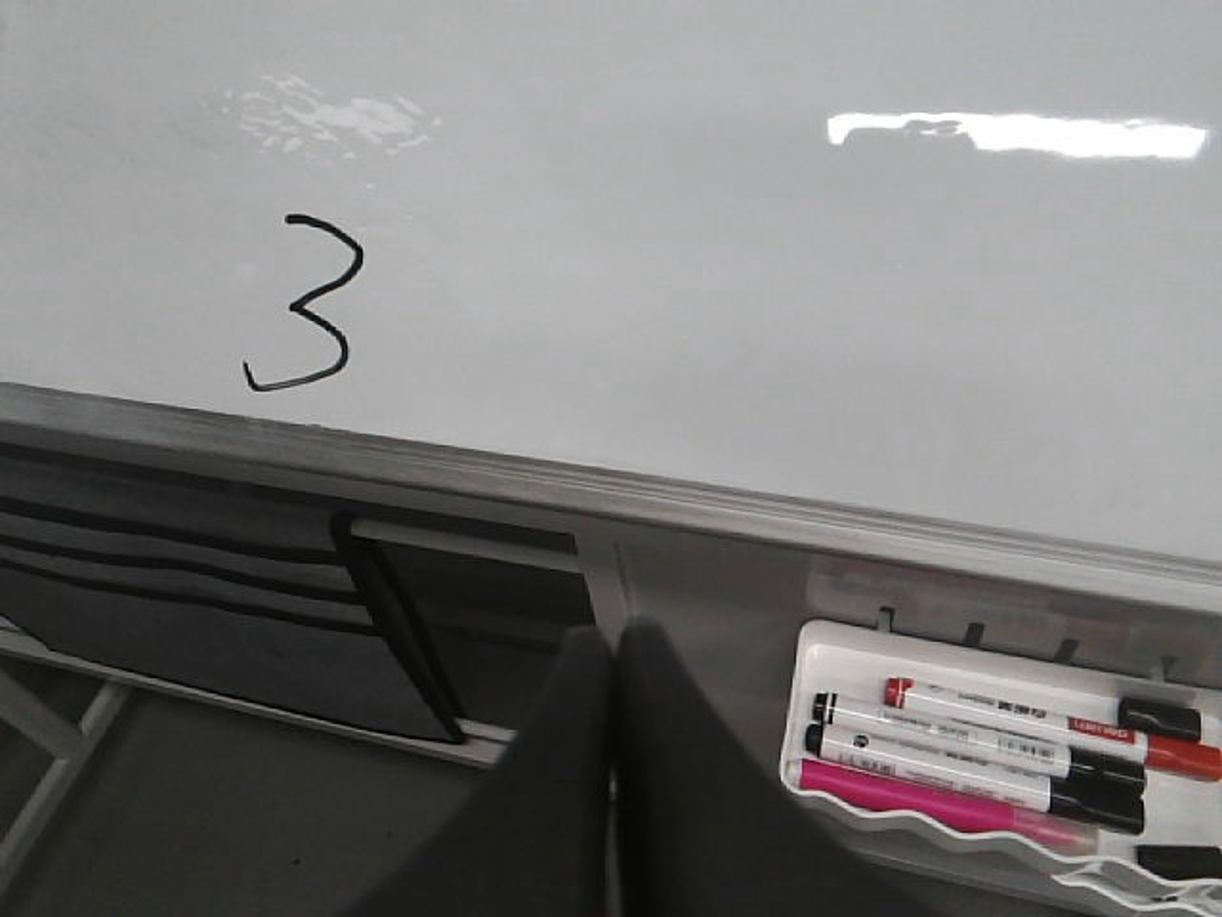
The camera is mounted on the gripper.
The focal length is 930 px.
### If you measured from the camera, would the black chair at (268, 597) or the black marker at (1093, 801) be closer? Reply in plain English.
Looks like the black marker.

